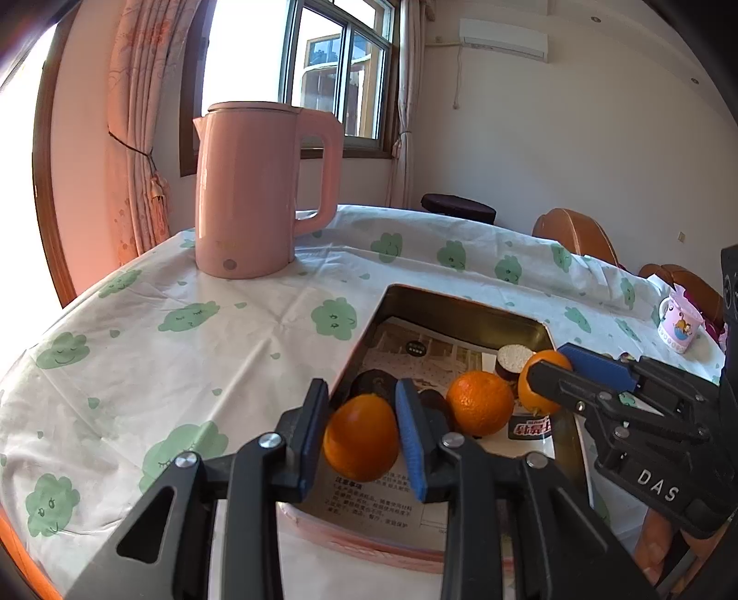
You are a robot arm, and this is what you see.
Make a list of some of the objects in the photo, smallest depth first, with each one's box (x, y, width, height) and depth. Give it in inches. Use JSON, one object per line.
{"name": "dark round object", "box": [419, 389, 39, 42], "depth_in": 6.3}
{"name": "dark round object", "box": [349, 369, 49, 42], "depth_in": 6.8}
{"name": "dark round object", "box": [494, 344, 41, 41], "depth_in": 7.5}
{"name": "pink mug", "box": [194, 102, 150, 177], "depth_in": 11.8}
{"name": "brown leather chair", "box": [532, 208, 88, 58], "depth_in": 42.2}
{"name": "black round stool", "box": [421, 193, 75, 32], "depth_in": 73.5}

